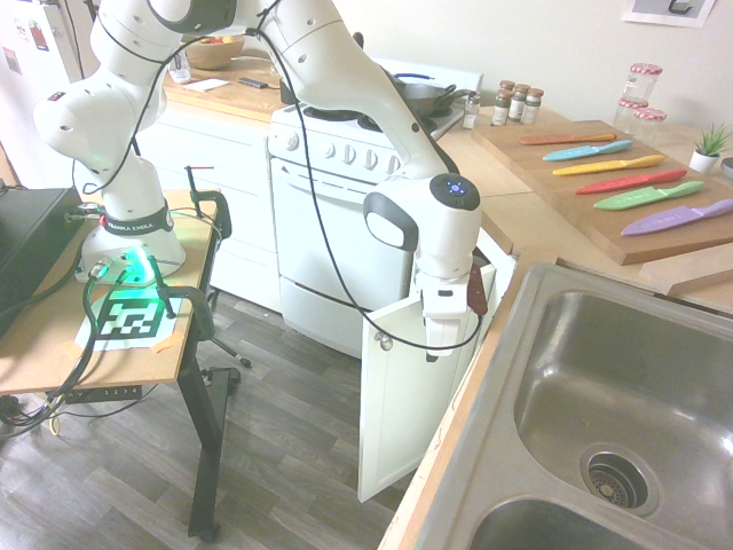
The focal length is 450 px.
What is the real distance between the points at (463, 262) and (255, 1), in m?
0.43
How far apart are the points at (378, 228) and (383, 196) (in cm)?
4.9
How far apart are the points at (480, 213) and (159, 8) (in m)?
0.47
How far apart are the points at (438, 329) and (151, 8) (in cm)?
56.3
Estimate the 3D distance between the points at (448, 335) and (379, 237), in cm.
17.7
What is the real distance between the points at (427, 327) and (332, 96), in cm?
35.0
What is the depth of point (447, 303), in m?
0.65
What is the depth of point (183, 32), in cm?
57.2
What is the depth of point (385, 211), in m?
0.64
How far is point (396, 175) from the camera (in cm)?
67.1
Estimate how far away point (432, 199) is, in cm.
59.0
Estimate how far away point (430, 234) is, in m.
0.62
